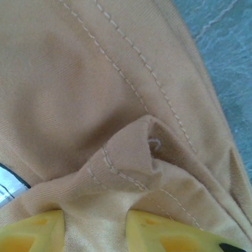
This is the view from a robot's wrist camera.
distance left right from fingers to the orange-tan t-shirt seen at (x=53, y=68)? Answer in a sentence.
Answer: I need to move sideways to line up with the orange-tan t-shirt seen at (x=53, y=68), and the move is 14 mm left.
